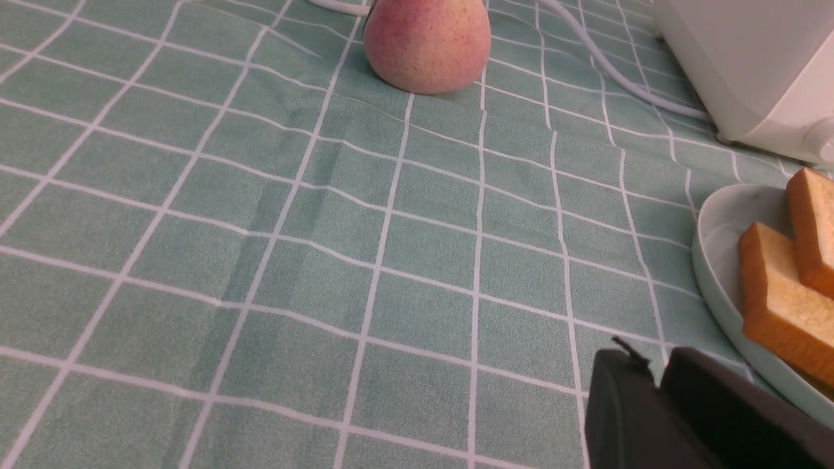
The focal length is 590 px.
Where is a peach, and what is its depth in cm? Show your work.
Position in the image: (427, 42)
Edges: (364, 47), (490, 47)
Size in the image = 490 - 364 = 126 px
Actual size ~ 7.5 cm
Distance = focal length * actual size / size in the image = 590 * 7.5 / 126 = 35.1 cm
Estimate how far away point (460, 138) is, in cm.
35.1
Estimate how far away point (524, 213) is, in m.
0.322
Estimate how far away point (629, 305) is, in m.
0.301
